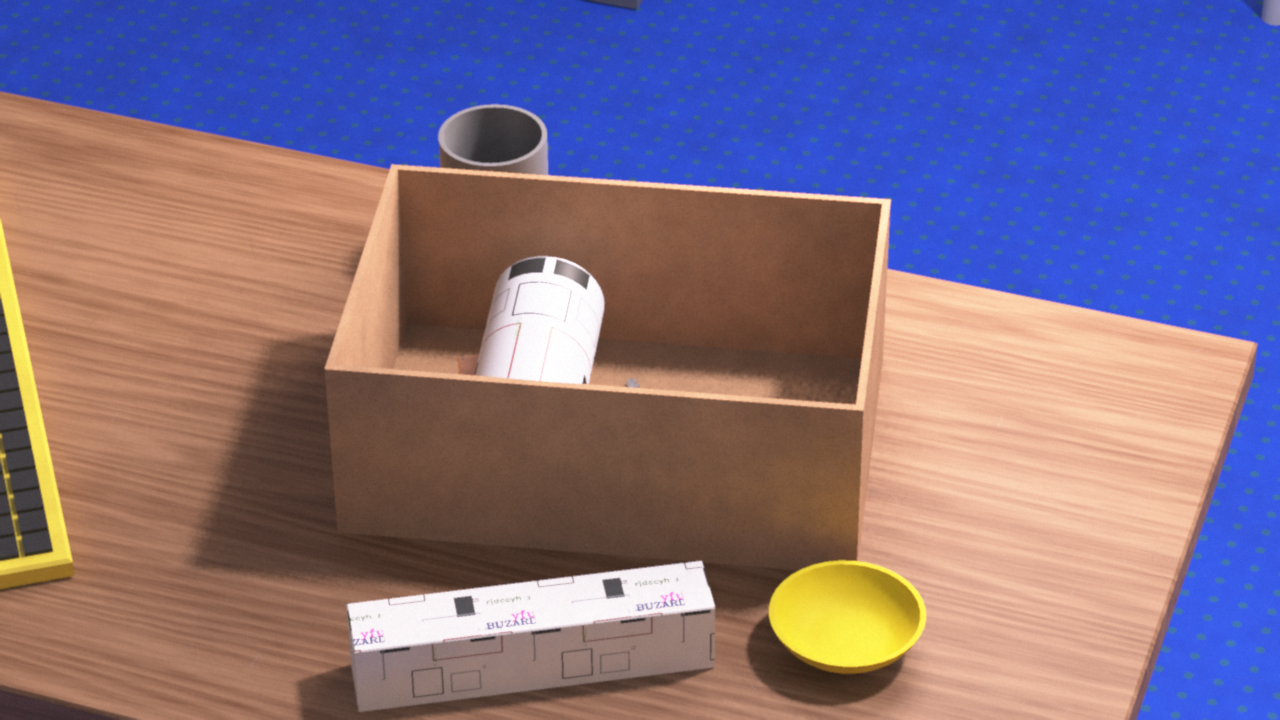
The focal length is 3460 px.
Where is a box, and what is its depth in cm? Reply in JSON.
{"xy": [531, 636], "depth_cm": 186.4}
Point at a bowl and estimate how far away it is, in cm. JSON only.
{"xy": [847, 616], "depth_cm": 192.9}
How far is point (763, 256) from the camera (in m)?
2.077
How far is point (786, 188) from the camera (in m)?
3.459
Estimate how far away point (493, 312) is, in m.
2.029
